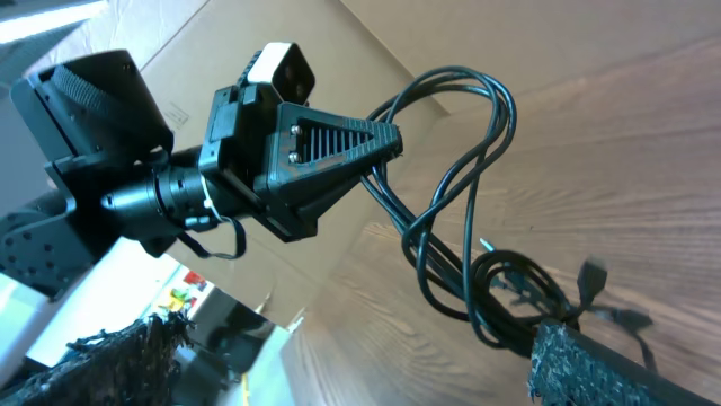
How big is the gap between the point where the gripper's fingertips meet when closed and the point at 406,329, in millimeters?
550

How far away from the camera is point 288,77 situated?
0.267 metres

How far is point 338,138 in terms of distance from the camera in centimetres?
22.9

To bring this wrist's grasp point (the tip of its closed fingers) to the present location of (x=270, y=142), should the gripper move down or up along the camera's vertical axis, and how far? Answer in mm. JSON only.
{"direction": "up", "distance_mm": 71}

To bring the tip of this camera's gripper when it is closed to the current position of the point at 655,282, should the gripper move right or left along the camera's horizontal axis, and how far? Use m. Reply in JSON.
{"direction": "right", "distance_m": 0.287}

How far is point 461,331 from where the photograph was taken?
20.03 inches

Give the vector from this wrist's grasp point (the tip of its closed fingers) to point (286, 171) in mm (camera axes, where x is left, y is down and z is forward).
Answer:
(41, -52, 117)

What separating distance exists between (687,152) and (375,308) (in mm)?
538

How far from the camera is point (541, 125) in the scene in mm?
658

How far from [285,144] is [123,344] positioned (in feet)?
0.525

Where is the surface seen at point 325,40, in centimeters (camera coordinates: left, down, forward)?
(8.9, -44.2, 99.8)

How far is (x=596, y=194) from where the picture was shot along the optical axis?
466 mm

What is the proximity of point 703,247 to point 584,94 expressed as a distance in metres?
0.365

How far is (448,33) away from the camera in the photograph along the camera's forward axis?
2.563 ft

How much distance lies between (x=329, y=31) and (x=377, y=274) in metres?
0.668

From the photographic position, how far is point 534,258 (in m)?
0.484

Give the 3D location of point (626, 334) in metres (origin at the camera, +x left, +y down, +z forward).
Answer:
(-0.253, 0.125, 0.340)

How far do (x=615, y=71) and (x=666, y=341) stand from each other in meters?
0.455

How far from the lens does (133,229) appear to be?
25.4 centimetres

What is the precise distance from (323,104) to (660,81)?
0.728 metres

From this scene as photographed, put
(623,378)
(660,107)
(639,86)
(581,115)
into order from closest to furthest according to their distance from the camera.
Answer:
(623,378) < (660,107) < (639,86) < (581,115)

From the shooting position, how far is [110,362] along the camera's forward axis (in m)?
0.070

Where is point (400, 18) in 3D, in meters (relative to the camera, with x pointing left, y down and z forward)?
(-0.100, -0.424, 0.845)

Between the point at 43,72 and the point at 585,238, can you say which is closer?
the point at 43,72

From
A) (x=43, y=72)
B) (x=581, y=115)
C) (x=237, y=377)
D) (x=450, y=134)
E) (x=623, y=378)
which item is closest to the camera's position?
(x=623, y=378)

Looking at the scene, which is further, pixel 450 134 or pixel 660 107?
pixel 450 134

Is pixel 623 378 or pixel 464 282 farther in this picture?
pixel 464 282
